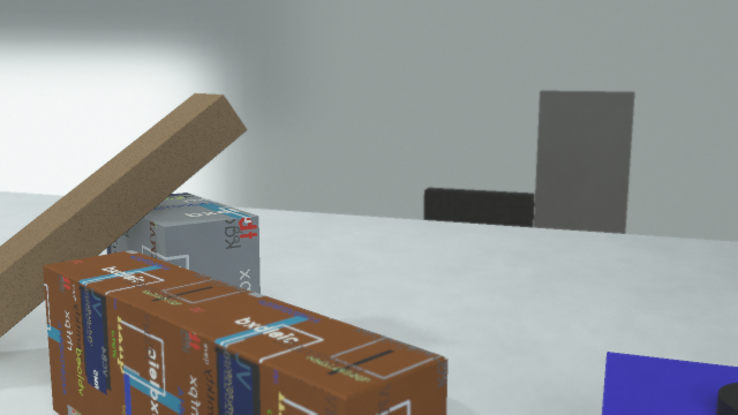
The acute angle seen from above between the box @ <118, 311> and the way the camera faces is 45°.
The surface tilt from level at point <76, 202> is 35°.
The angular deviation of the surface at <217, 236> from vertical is 0°.
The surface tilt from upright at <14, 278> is 0°.
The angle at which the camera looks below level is 10°.
